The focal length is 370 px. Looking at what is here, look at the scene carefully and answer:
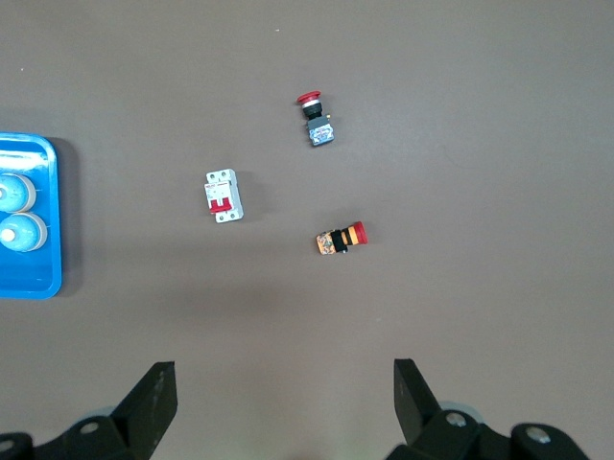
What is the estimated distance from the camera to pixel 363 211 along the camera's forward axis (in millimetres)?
606

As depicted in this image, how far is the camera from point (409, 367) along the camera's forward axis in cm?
13.8

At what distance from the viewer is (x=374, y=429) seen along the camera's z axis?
65.7 cm

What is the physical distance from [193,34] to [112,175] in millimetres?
259

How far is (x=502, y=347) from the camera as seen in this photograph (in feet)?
2.08

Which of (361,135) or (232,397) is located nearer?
(361,135)

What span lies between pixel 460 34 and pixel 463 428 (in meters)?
0.62

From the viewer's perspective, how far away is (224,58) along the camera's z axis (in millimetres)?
576

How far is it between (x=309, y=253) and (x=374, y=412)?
1.013ft

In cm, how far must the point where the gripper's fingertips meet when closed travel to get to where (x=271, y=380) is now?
52.6

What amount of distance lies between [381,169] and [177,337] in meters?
0.45

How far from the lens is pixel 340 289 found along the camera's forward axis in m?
0.62

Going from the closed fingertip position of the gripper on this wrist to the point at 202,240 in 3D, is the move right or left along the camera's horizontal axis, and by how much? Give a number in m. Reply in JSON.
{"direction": "left", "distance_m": 0.165}

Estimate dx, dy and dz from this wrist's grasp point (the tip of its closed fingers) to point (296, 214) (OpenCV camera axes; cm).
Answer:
(-0.9, -8.8, 44.4)

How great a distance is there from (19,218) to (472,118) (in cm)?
73.7

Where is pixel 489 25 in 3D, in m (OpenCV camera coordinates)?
(0.278, -0.318, 0.566)

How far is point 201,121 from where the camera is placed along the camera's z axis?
589mm

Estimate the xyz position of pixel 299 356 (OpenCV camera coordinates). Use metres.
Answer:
(-0.016, 0.217, 0.640)

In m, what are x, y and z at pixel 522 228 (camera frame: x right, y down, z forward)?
(0.351, -0.005, 0.607)

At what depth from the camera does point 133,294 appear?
0.63 m

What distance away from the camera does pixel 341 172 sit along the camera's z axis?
59.8 centimetres

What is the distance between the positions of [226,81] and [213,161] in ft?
0.41

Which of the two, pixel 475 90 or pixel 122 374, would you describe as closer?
pixel 475 90

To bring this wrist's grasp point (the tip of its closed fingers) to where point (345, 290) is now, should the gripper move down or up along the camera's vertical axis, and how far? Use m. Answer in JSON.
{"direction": "down", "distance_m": 0.040}
